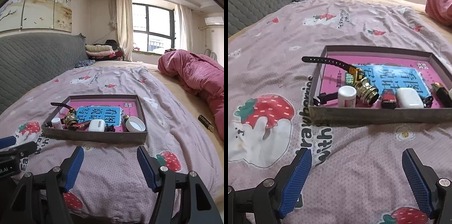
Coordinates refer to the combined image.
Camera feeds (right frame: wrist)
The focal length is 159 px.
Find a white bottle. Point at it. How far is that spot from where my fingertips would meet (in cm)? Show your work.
Where the fingertips would meet: pixel (358, 150), depth: about 13.1 cm
White bottle: pixel (347, 96), depth: about 22.3 cm
Forward = object depth - fingertip depth = 22.3 - 13.1 = 9.2 cm
Right of the fingertips: about -1.6 cm
Down from the fingertips: about -5.2 cm
Distance = sqrt(forward^2 + right^2 + down^2) = sqrt(9.2^2 + (-1.6)^2 + (-5.2)^2) = 10.7 cm
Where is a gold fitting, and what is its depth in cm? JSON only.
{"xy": [367, 92], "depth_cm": 25.2}
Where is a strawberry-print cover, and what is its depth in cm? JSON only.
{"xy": [258, 76], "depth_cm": 30.6}
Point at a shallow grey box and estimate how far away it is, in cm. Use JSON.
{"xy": [386, 115], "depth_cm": 24.3}
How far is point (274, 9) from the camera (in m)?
0.825
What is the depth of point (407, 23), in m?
0.708
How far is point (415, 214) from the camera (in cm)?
17.0
